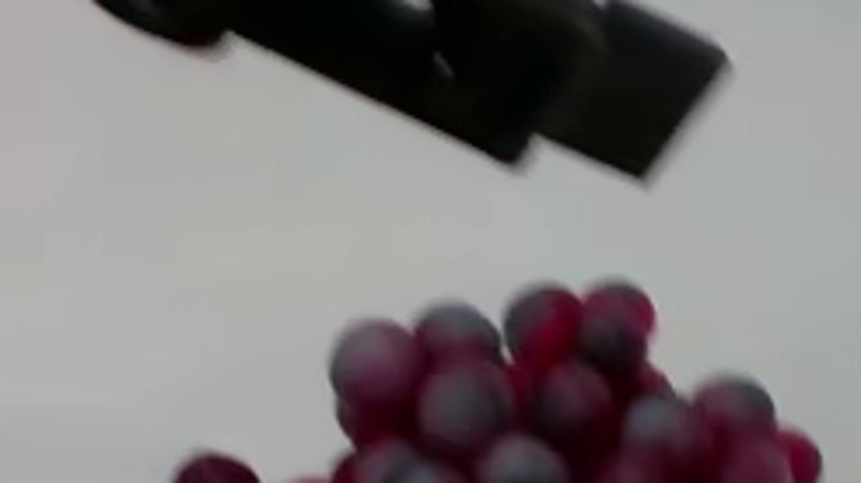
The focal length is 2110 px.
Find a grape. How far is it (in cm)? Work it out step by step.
Pixel: (467, 404)
Opposite edges: (418, 407), (516, 407)
Size in the image = 516 − 418 = 98 px
Real size ≈ 2.0 cm
Depth = focal length × real size ÷ size in the image = 2110 × 2.0 ÷ 98 = 43.1 cm
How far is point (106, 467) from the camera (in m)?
0.49
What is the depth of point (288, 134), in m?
0.63
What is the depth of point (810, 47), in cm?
70.9
